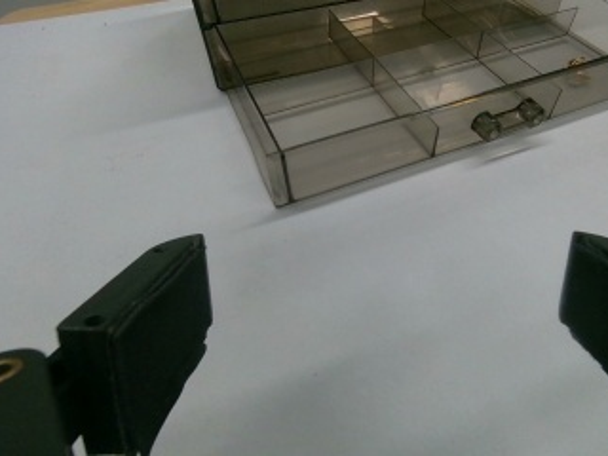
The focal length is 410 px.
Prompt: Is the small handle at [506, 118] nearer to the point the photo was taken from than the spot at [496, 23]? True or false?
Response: True

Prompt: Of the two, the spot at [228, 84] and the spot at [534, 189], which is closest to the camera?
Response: The spot at [534, 189]

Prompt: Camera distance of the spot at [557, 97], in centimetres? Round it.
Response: 20 centimetres

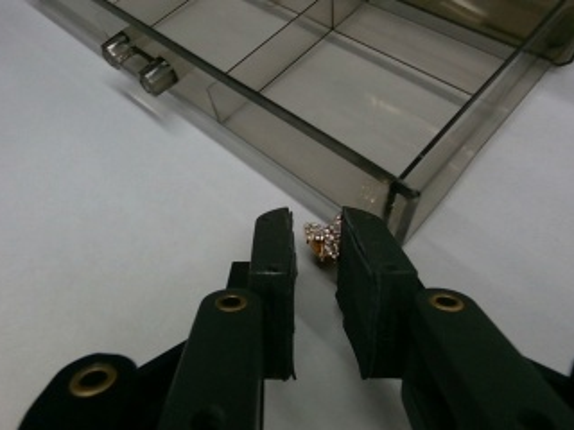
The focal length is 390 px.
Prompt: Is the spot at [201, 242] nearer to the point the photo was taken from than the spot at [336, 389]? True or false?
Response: False

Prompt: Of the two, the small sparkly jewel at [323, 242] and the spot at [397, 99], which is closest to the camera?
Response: The small sparkly jewel at [323, 242]

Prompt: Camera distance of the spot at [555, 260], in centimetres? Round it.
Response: 11 centimetres

